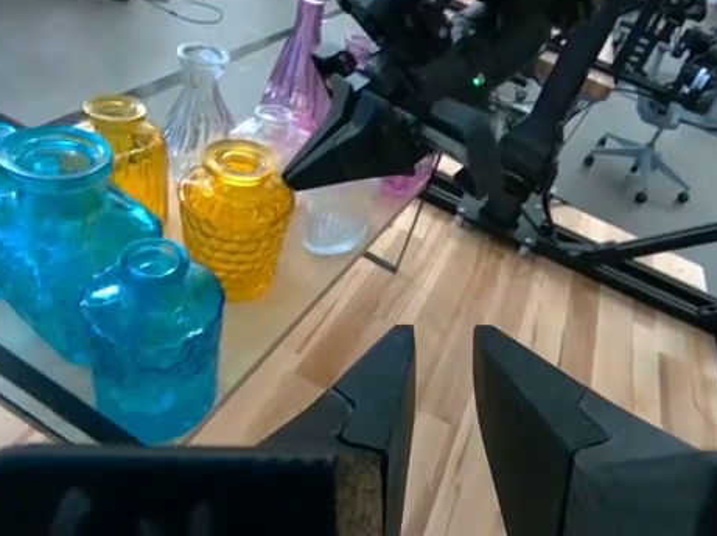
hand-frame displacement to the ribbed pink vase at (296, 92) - 11.6 centimetres to the left, 4.3 centimetres up, 41.6 centimetres forward
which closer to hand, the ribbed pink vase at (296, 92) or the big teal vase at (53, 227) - the big teal vase
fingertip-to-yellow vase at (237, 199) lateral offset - 11.2 centimetres to the left
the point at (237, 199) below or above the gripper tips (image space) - above
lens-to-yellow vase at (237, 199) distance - 30.4 centimetres
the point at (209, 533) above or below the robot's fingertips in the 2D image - below
